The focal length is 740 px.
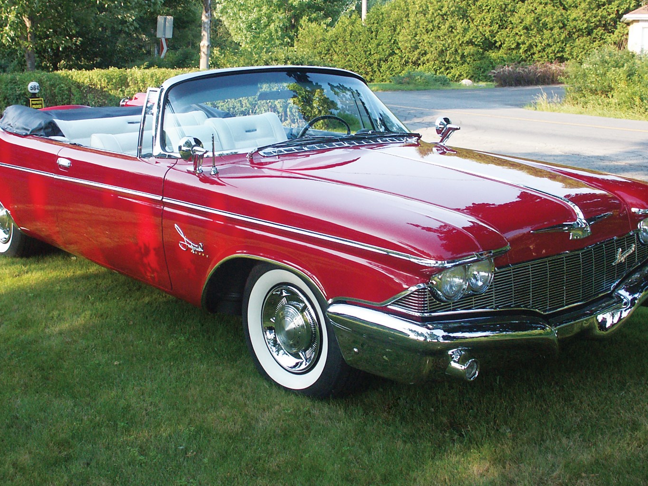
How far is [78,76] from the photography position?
1718cm

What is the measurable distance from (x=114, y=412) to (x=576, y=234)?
7.29 ft

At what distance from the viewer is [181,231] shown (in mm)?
3834

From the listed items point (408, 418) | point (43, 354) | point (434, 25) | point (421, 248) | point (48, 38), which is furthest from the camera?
point (434, 25)

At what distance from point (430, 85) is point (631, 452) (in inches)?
1393

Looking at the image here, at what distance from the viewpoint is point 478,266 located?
2.94 metres

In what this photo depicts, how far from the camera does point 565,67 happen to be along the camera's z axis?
36.9 metres

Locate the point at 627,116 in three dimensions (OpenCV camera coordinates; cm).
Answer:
(812, -341, 2027)

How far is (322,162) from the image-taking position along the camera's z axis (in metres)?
3.84

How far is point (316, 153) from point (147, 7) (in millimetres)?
20487

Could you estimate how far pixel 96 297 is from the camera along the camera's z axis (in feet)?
16.2

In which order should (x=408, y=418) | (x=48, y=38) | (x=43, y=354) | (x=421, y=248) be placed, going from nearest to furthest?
1. (x=421, y=248)
2. (x=408, y=418)
3. (x=43, y=354)
4. (x=48, y=38)

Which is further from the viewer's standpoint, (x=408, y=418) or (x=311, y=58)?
(x=311, y=58)

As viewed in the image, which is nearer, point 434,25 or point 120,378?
point 120,378

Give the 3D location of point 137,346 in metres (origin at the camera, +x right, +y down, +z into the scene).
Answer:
(-1.05, 0.59, 4.15)

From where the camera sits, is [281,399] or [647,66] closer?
[281,399]

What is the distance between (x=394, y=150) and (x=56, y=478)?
2.44m

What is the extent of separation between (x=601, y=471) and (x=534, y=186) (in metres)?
1.31

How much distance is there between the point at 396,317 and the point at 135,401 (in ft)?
4.58

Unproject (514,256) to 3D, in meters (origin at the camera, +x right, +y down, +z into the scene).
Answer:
(0.77, 0.05, 3.05)

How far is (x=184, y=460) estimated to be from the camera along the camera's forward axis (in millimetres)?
3026

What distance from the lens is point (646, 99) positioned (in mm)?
20605

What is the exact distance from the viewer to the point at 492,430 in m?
3.26
